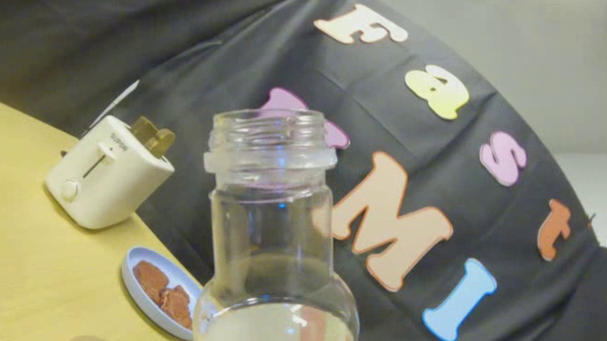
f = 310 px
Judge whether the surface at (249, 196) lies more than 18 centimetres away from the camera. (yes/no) no
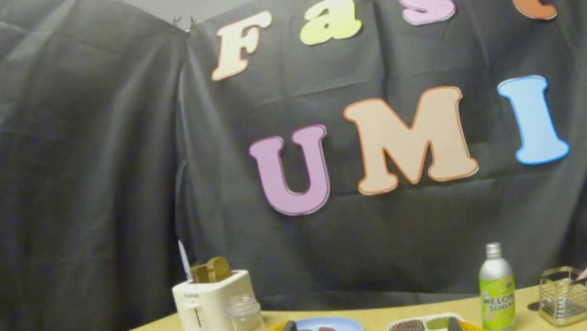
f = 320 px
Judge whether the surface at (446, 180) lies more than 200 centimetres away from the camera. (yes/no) no
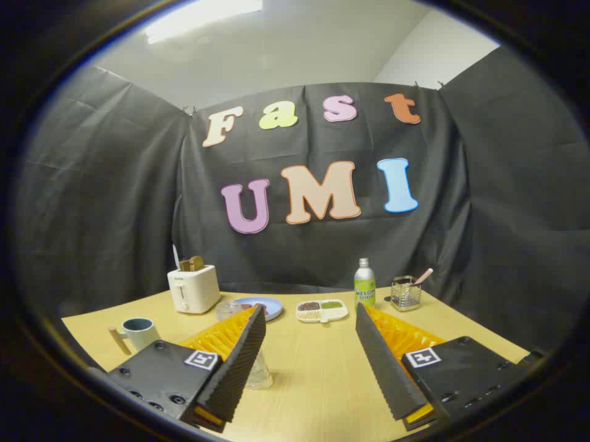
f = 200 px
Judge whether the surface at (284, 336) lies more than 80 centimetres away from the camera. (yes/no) no
